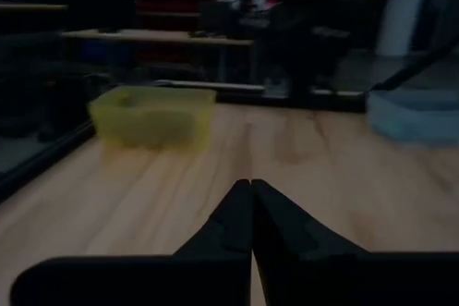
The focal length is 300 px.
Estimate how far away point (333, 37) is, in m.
0.456
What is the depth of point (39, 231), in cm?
29.7
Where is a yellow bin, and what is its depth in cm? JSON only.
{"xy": [155, 117], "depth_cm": 44.0}
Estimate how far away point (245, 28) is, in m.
0.506
